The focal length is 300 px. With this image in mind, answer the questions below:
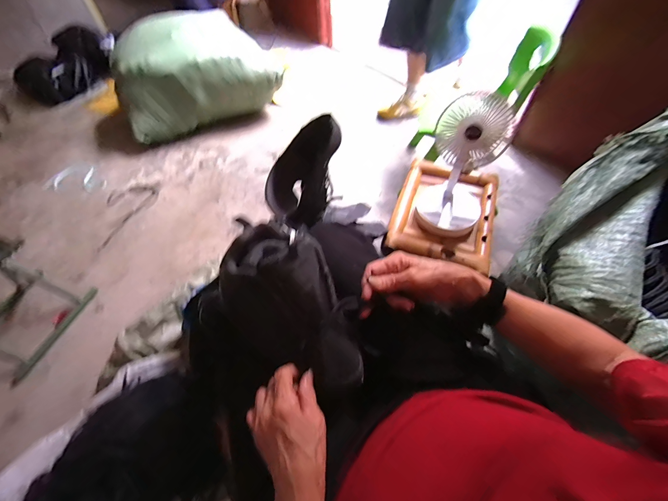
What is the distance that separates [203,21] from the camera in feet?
4.774

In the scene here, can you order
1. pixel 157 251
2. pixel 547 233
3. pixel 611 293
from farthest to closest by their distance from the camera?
pixel 157 251
pixel 547 233
pixel 611 293

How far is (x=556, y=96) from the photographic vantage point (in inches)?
48.59

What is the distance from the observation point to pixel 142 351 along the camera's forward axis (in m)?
0.795

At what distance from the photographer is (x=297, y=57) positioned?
6.921 ft

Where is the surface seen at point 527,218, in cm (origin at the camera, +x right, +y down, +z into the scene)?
(76.2, -12.6, 117.3)

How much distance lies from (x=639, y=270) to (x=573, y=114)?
110.9 cm

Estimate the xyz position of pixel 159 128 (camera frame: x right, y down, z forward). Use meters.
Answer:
(-0.862, -0.605, 1.470)

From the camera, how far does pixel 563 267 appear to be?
1.792 ft

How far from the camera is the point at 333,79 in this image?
2.171m

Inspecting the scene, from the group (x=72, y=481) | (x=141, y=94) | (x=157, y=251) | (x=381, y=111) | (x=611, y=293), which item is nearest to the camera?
(x=611, y=293)

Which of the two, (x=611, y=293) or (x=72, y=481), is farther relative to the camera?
(x=72, y=481)

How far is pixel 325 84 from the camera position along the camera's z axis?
216.8cm

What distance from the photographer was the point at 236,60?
1.384 m

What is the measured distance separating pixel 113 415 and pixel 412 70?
1.747 metres

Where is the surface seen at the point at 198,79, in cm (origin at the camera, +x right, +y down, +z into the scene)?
(-62.8, -79.4, 137.8)

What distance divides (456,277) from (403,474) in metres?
0.226

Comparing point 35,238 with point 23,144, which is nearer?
point 35,238

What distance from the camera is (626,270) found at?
487 millimetres

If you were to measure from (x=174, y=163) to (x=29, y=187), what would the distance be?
2.064 feet

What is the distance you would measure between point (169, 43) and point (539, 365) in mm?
1761

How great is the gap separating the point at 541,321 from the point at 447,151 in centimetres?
47.3
